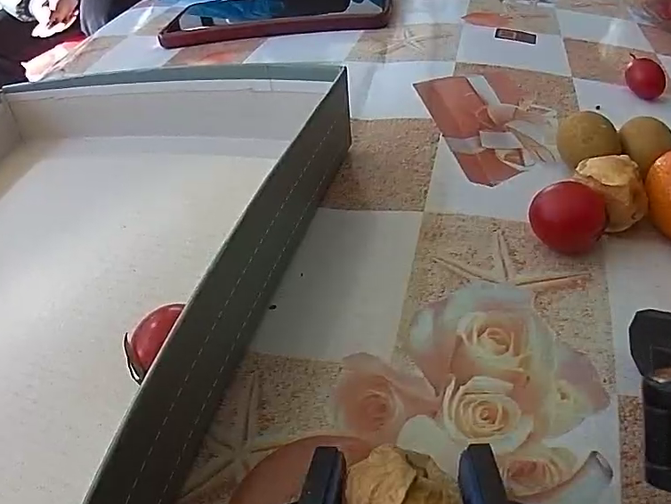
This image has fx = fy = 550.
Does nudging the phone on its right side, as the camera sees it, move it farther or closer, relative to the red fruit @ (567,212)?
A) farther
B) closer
A)
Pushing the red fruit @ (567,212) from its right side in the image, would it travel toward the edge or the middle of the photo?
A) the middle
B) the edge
A)
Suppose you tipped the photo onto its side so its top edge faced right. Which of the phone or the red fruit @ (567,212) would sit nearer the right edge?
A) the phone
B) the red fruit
A)
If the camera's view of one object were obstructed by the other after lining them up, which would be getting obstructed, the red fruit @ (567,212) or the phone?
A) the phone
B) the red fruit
A)
